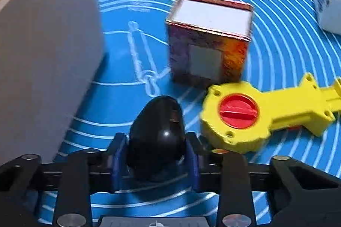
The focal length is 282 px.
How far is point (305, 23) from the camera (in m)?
0.247
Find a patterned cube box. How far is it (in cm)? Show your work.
Pixel: (210, 41)
Edge pixels: (167, 35), (248, 49)
Span in the image = √((248 - 167)² + (49 - 35)²) = 82 px
Actual span ≈ 5.3 cm
Depth = focal length × actual span / span in the image = 282 × 5.3 / 82 = 18.2 cm
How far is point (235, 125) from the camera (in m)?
0.163
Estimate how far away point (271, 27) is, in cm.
24.7
